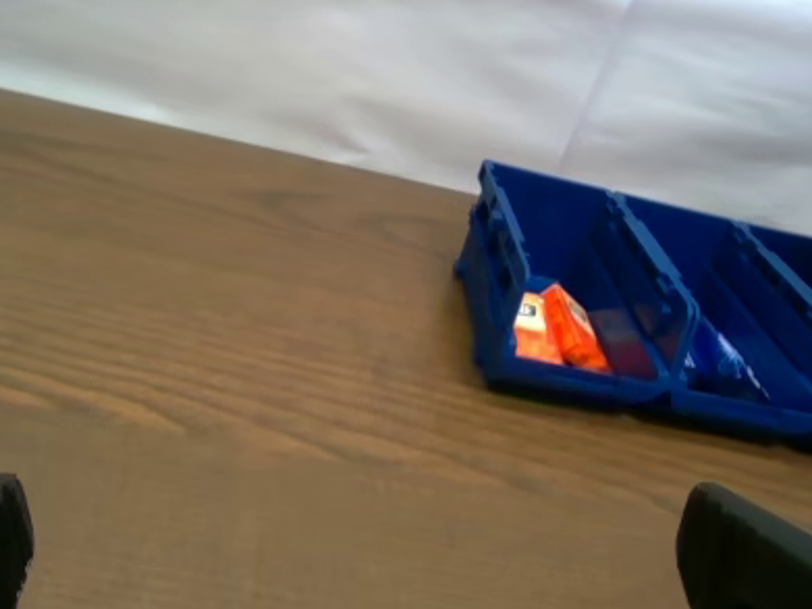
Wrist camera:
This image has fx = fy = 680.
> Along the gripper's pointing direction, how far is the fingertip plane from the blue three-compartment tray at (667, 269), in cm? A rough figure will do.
~29 centimeters.
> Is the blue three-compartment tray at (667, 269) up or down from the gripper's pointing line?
Down.
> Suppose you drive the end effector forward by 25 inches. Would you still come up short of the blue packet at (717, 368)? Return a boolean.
False
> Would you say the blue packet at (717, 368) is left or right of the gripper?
Right.
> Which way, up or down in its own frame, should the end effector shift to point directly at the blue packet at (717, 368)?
Down.
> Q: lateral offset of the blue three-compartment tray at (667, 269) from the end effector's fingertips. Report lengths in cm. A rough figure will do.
Right by 17 centimeters.
